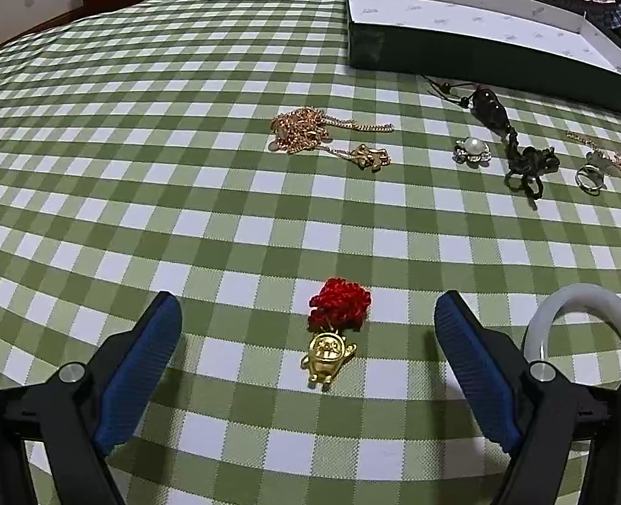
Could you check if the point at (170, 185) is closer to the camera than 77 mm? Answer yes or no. No
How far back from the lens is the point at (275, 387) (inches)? 4.8
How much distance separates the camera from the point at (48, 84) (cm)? 24.2
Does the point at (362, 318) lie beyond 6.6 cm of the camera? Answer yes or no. Yes
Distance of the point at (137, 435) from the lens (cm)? 10.7
